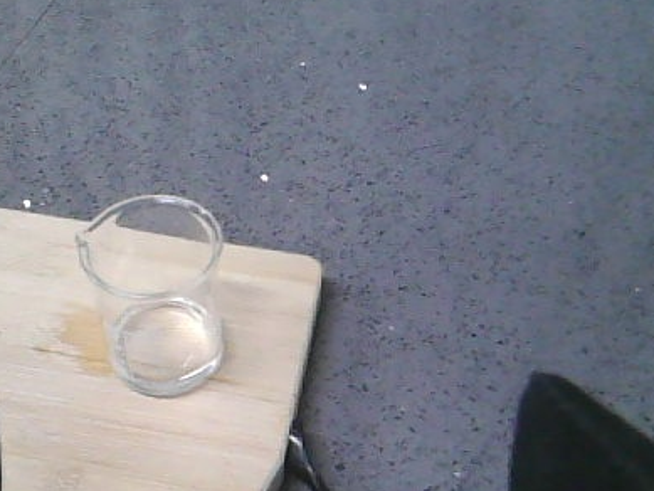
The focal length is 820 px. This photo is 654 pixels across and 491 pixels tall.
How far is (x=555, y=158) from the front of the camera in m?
0.446

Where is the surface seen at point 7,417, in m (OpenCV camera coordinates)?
(-0.115, 0.062, 0.294)

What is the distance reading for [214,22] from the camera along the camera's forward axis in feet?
1.735

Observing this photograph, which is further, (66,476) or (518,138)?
(518,138)

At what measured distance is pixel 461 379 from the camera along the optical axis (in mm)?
341

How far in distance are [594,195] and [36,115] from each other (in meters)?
0.302

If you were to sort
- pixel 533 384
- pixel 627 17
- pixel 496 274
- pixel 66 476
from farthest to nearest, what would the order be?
pixel 627 17, pixel 496 274, pixel 66 476, pixel 533 384

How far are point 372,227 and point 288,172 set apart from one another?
0.190ft

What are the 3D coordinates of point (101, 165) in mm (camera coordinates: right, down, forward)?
(-118, -42, 423)

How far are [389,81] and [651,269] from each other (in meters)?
0.185

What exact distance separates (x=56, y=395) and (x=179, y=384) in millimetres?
46

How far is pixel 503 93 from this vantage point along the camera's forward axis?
1.599 feet

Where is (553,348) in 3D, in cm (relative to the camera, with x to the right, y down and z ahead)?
(9.4, 4.3, 35.5)

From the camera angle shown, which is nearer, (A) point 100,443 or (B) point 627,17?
(A) point 100,443

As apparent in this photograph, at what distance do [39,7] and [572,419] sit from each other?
0.514m

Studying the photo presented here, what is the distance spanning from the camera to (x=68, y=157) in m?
0.425

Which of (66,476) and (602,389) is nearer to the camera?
(66,476)

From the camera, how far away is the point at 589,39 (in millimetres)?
535

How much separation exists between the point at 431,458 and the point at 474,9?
0.344 meters

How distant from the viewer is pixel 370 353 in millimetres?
347

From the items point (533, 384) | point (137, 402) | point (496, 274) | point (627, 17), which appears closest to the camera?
point (533, 384)

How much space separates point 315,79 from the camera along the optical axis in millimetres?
489

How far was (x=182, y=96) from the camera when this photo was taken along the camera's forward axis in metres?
0.470
